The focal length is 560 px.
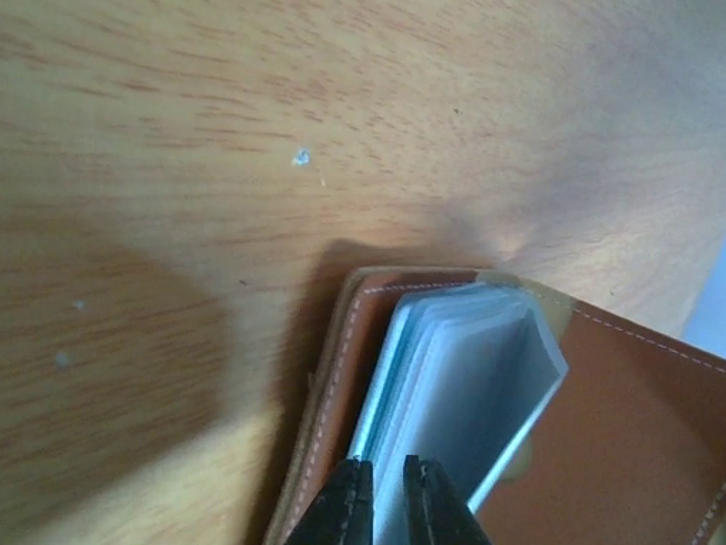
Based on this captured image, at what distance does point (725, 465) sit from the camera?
0.449 feet

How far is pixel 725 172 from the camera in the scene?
41.1cm

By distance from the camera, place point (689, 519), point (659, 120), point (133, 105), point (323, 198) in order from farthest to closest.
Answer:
point (659, 120) > point (689, 519) > point (323, 198) > point (133, 105)

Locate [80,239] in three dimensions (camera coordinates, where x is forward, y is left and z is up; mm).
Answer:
(68, 33, 4)

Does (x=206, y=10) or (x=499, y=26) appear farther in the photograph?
(x=499, y=26)

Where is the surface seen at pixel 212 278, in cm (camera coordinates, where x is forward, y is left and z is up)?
(8.4, 2.2, -0.1)

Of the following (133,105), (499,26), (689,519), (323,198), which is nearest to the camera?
(133,105)

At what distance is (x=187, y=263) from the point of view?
80 millimetres

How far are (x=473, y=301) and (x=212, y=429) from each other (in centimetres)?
6.3

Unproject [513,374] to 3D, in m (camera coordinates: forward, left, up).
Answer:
(0.144, -0.039, -0.026)

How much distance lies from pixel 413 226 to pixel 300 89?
0.147ft

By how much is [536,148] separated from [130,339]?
11.6cm

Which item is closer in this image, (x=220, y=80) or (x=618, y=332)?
(x=220, y=80)

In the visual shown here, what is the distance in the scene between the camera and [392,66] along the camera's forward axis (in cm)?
9.7

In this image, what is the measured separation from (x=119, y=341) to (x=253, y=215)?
1.03 inches

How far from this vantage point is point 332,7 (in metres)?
0.083

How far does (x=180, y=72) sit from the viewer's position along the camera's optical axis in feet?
0.228

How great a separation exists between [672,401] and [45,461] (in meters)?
0.143

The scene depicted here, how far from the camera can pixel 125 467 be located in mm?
85

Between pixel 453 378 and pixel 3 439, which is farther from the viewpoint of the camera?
pixel 453 378

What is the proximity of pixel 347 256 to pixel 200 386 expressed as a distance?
3.6cm

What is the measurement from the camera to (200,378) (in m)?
0.090

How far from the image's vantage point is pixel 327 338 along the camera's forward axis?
10.6cm
